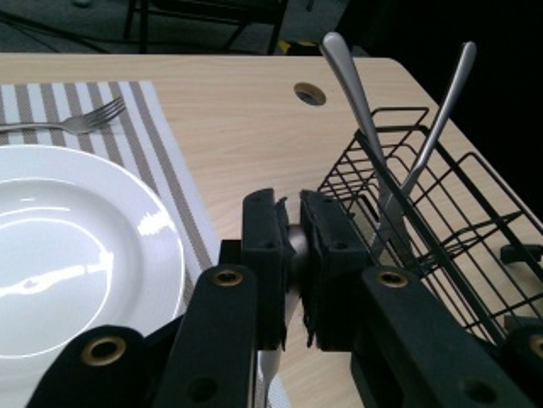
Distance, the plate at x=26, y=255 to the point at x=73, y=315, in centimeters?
~6.1 centimeters
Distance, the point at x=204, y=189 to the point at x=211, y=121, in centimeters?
~10.1 centimeters
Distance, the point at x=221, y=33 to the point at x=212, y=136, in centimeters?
~145.5 centimeters
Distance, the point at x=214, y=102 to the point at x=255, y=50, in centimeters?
~136.6 centimeters
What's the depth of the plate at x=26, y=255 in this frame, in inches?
~10.6 inches
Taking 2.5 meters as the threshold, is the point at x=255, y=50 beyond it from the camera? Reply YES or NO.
NO
